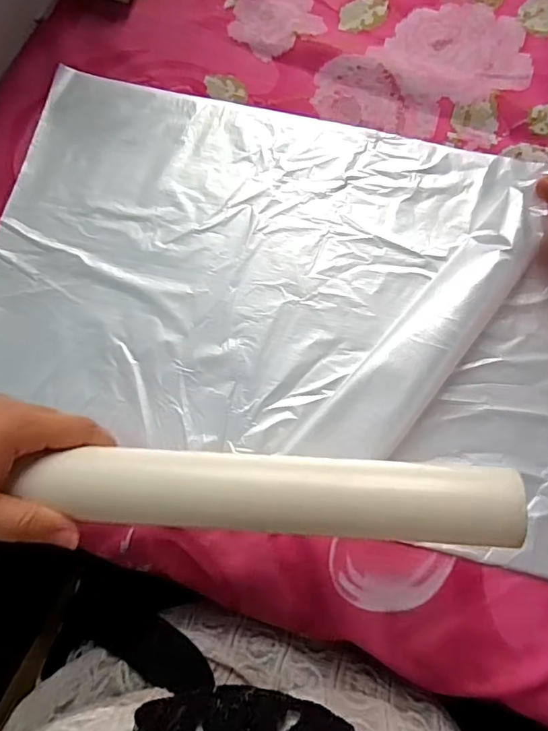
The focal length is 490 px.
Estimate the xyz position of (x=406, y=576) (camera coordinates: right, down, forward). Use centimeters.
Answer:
(8.9, 13.7, 33.2)

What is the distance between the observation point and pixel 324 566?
0.335 m

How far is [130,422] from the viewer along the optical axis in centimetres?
36.9

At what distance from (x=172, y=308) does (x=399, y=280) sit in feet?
0.575

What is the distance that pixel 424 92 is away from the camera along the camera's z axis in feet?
1.279

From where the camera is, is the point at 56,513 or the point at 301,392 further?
the point at 301,392

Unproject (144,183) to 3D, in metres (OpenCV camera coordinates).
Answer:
(-0.105, -0.150, 0.403)

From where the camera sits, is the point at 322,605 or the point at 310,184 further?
the point at 310,184

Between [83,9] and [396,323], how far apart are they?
40.5 centimetres

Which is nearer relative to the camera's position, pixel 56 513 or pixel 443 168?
pixel 56 513

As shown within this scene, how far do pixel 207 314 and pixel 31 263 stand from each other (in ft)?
0.471

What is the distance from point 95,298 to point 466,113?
0.338 meters

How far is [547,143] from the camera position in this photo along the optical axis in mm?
372

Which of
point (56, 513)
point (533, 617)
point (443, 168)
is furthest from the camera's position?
point (443, 168)

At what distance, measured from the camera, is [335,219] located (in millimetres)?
380

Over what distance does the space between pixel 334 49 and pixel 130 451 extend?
37.0 centimetres

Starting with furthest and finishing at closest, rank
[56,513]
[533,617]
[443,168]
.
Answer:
[443,168] > [533,617] > [56,513]

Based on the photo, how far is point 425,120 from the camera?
0.389 m

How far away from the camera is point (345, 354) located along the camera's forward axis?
0.361 metres

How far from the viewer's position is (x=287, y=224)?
38.5cm

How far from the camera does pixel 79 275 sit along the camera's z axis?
39.3 centimetres

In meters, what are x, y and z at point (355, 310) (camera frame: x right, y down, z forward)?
(0.063, -0.042, 0.366)

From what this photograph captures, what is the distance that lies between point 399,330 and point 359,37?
275 mm
